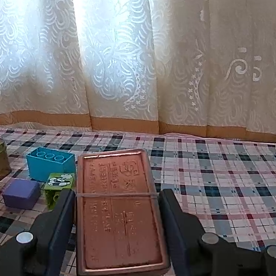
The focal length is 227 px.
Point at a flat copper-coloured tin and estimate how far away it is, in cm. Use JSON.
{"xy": [119, 213], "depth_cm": 10.5}
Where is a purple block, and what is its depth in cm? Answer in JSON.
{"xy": [21, 192], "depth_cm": 25.5}
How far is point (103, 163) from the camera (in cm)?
12.6
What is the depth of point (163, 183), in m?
0.307
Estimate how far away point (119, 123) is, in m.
0.482
